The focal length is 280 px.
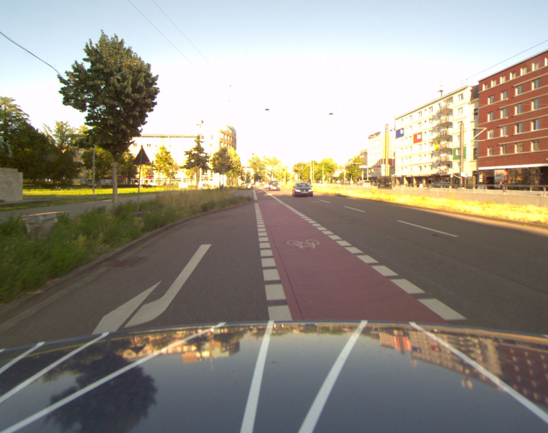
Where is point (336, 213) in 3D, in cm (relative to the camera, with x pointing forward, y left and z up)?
(1350, -304, 19)

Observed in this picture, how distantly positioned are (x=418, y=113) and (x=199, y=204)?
2863 inches

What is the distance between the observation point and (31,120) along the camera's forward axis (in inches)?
1878

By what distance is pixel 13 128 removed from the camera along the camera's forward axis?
43.8 metres

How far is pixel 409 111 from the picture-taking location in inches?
2863

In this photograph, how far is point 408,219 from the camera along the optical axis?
11.1 metres

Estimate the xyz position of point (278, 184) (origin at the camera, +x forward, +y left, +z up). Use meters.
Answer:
(46.80, -0.79, 5.61)

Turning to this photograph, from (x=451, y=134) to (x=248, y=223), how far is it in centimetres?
6397

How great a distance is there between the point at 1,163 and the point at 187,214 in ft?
164

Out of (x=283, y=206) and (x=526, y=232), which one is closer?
(x=526, y=232)

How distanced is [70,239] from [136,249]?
1.58m

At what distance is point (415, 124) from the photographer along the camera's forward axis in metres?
71.0

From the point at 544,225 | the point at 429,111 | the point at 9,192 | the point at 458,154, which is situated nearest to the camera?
the point at 544,225

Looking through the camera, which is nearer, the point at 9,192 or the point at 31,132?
the point at 9,192

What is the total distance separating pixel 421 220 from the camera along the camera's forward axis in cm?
1099

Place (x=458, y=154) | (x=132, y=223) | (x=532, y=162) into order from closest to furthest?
(x=132, y=223), (x=532, y=162), (x=458, y=154)

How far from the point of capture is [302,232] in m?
8.85

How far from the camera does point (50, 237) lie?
23.1ft

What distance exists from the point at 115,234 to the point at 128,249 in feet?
2.11

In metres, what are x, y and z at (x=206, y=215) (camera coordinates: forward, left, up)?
(13.07, 3.21, 0.12)

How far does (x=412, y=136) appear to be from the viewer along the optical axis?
73.7 m

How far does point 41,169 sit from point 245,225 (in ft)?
173
